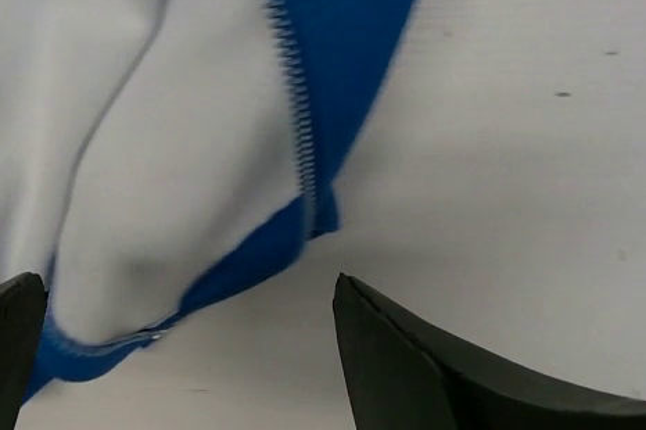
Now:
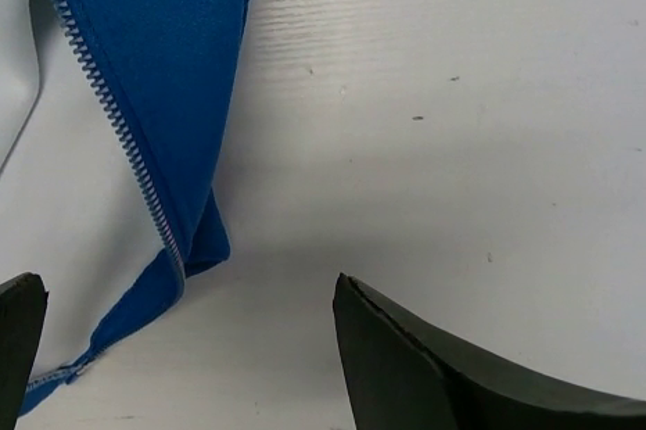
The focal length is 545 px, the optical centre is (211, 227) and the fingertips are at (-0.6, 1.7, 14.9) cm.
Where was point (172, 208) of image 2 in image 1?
[319, 153]
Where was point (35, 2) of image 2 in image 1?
out of view
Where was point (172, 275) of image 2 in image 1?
[296, 233]
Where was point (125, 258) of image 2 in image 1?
[239, 214]
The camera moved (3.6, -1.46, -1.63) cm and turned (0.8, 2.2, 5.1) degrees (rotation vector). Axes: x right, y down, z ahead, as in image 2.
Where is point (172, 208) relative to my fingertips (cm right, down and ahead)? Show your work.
In image 1: (319, 153)
Lens distortion: small
Corrected for the turn = (319, 153) rotated by (-0.8, -2.2, -5.1) degrees = (291, 153)
Disparity in x = 291 − 172 = 119 px
Pixels from centre = 291 − 211 = 80 px
Depth = (focal length × move right − pixels from centre × move ahead) / disparity = (545 × 3.6 − 80 × (-1.63)) / 119 = (1962 − (-130.4)) / 119 = 2092.4 / 119 = 17.6 cm
Right of the camera = (x − centre x) × depth / focal length = (172 − 211) × 17.6 / 545 = -1.3 cm
Down from the camera = (y − centre y) × depth / focal length = (208 − 227) × 17.6 / 545 = -0.6 cm
Offset = (right, down, depth) − fingertips = (-1.3, -0.6, 17.6) − (-0.6, 1.7, 14.9) = (-0.7, -2.3, 2.7) cm
Would the fingertips close on that exact spot? no
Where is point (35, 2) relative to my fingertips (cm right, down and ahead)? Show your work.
In image 1: out of view, so can't triangulate
Depth ≈ 19.6 cm
Right of the camera = (x − centre x) × depth / focal length = (35 − 211) × 19.6 / 545 = -6.3 cm
Down from the camera = (y − centre y) × depth / focal length = (2 − 227) × 19.6 / 545 = -8.1 cm
Offset = (right, down, depth) − fingertips = (-6.3, -8.1, 19.6) − (-0.6, 1.7, 14.9) = (-5.7, -9.8, 4.7) cm
Would the fingertips close on that exact spot? no
